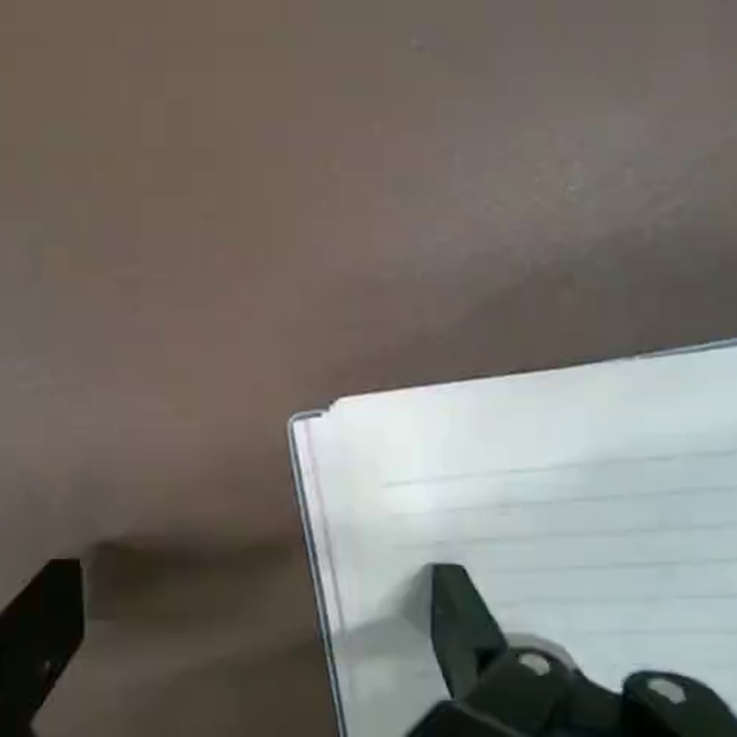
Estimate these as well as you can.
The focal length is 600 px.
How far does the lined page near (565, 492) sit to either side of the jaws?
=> 2.9 in to the right
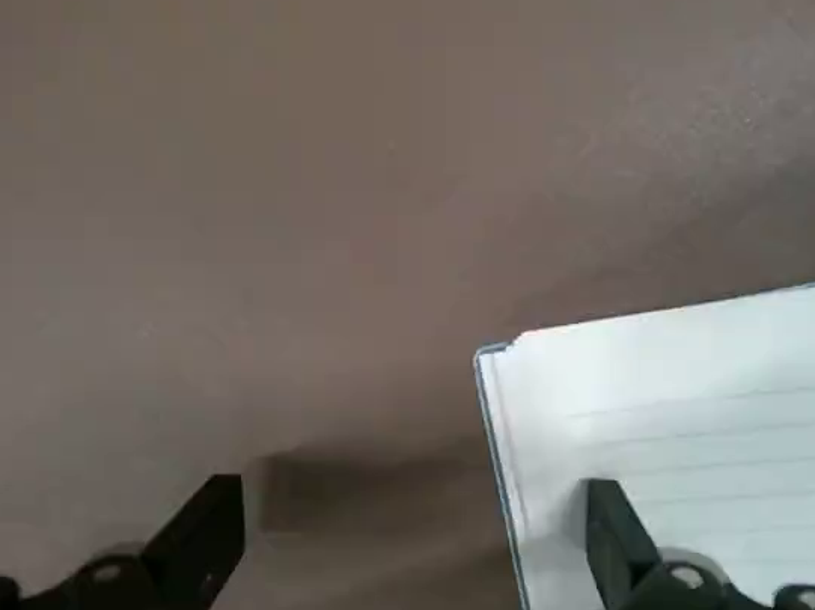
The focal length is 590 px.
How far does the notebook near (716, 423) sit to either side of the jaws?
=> 2.9 in to the right
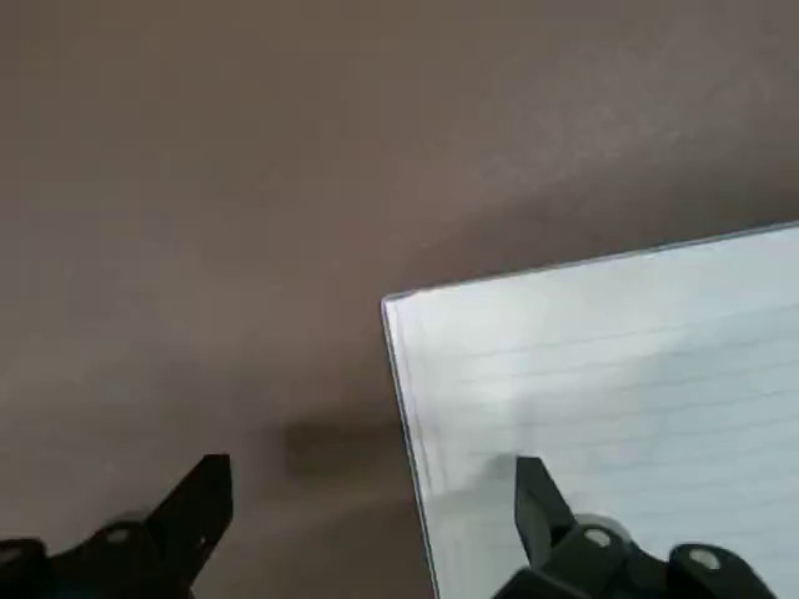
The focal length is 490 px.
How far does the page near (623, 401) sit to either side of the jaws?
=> 3.1 in to the right
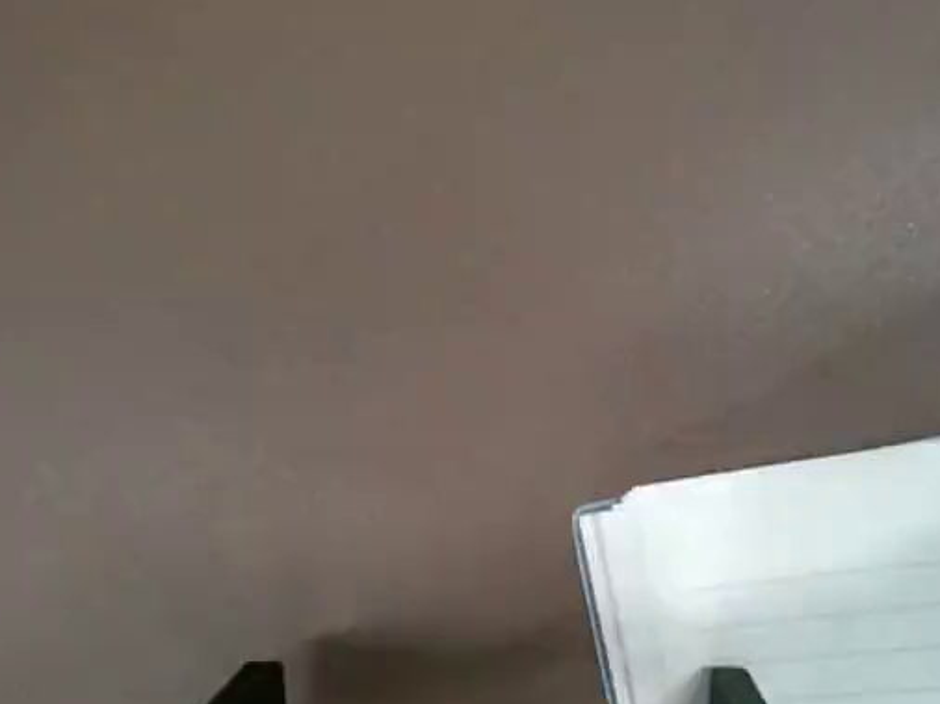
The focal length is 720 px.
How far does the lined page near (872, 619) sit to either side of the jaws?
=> 2.9 in to the right
